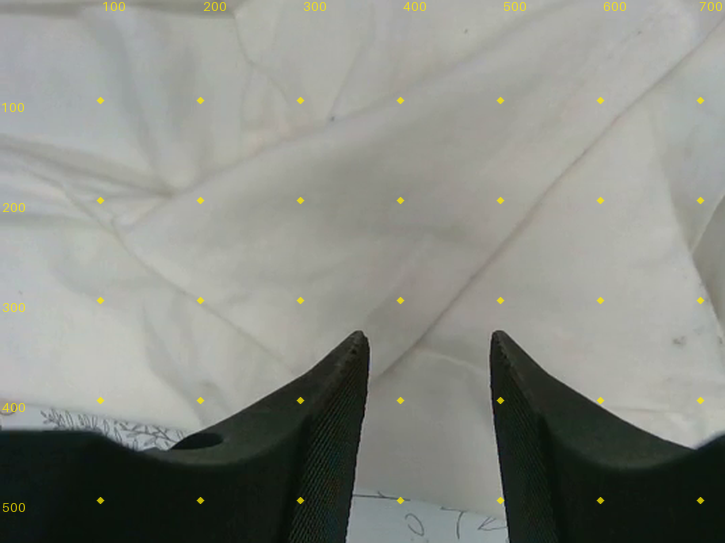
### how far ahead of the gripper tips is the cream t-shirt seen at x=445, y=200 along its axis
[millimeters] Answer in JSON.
{"answer_mm": 68}

